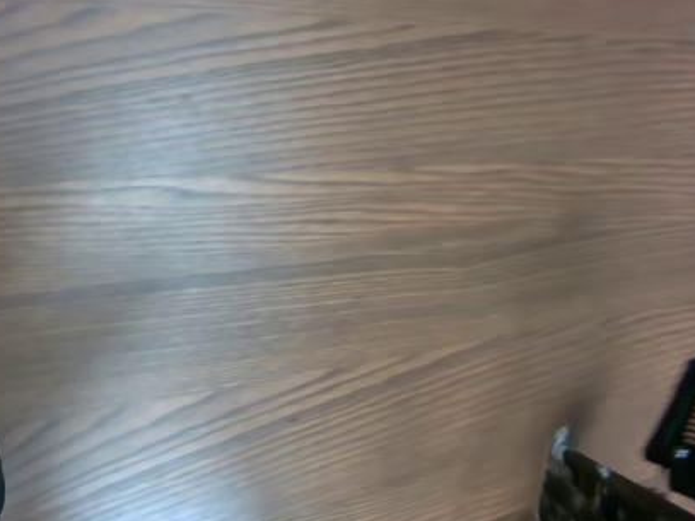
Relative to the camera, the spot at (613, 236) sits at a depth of 0.607 meters.
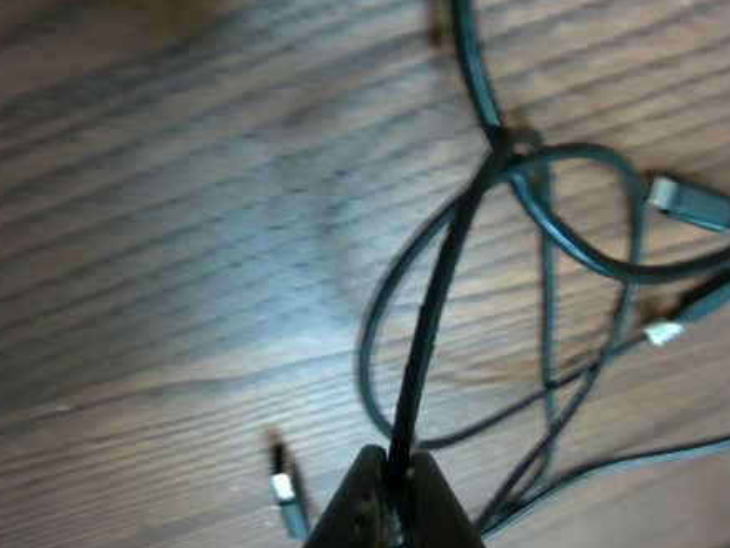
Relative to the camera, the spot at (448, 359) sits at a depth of 0.171 meters.
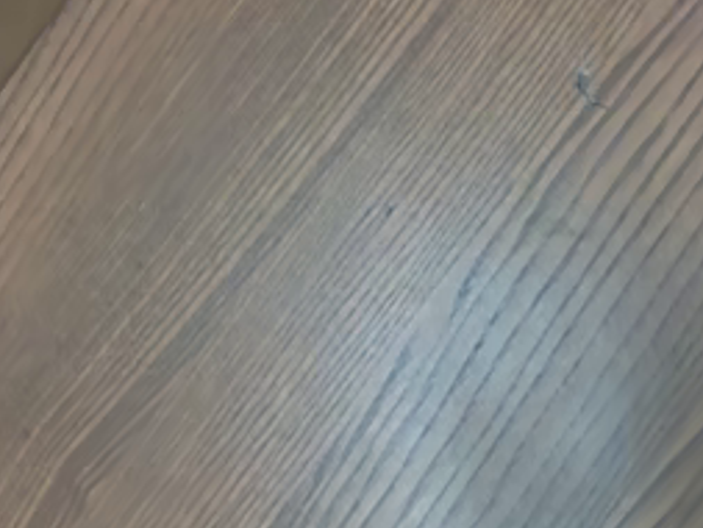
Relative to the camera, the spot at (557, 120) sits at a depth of 0.414 meters.
